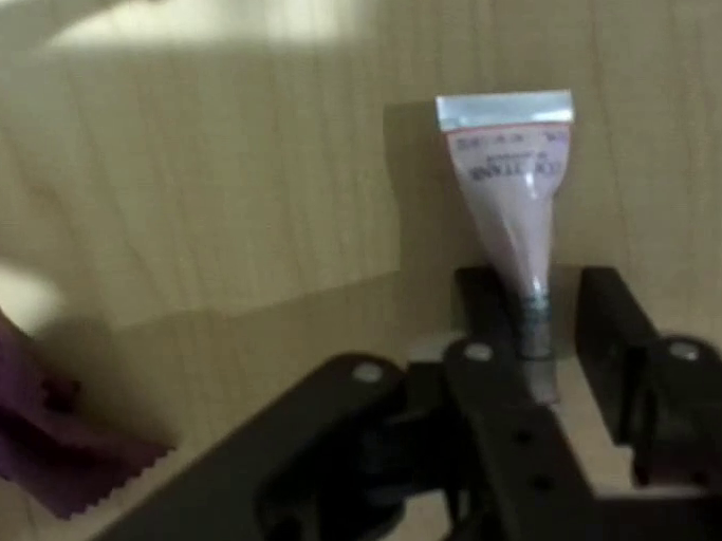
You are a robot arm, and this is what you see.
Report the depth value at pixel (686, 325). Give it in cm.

Approximately 17.1 cm.

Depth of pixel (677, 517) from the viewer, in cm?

About 9.2 cm.

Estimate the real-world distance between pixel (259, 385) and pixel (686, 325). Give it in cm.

They're about 9.9 cm apart.

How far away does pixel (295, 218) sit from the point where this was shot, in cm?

Roughly 17.5 cm from the viewpoint.

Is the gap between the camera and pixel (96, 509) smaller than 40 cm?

yes

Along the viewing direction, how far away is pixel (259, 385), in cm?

I'd estimate 18.6 cm.

